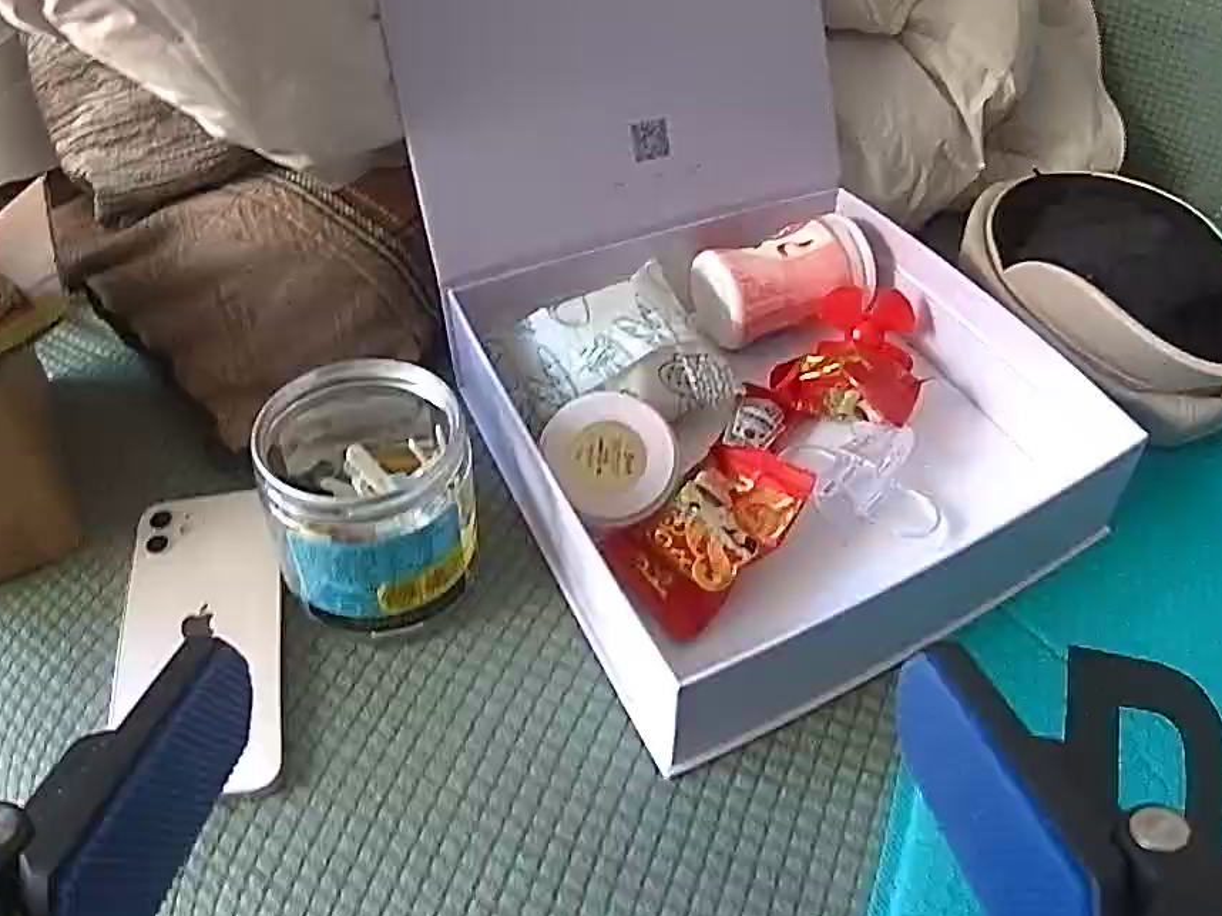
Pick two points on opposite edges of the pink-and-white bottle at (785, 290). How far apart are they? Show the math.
Physical size ≈ 4.6 cm
Edges: (769, 237), (797, 327)
Size in pixels = sqrt((797 - 769)^2 + (327 - 237)^2) = 94 px
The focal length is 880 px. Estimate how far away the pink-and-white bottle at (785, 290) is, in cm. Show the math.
Depth = focal length * physical size / size in pixels = 880 * 4.6 / 94 = 43.1 cm
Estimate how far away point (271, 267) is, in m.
0.392
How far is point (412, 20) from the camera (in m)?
0.348
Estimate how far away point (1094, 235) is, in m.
0.400
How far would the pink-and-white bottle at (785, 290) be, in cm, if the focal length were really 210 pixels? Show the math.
Depth = focal length * physical size / size in pixels = 210 * 4.6 / 94 = 10.3 cm
